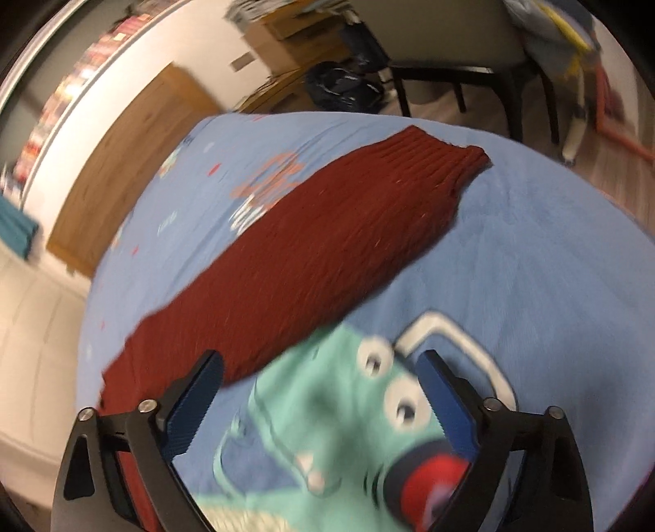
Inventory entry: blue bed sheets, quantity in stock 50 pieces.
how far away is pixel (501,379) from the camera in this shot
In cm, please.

9.5

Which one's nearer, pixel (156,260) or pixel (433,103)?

pixel (156,260)

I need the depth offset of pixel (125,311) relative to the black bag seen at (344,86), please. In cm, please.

-69.9

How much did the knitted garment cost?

Can't tell from the photo

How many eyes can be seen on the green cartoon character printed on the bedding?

Two eyes

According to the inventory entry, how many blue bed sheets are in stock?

The entry lists 50 pieces in stock.

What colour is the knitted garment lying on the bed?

The knitted garment is dark reddish-brown.

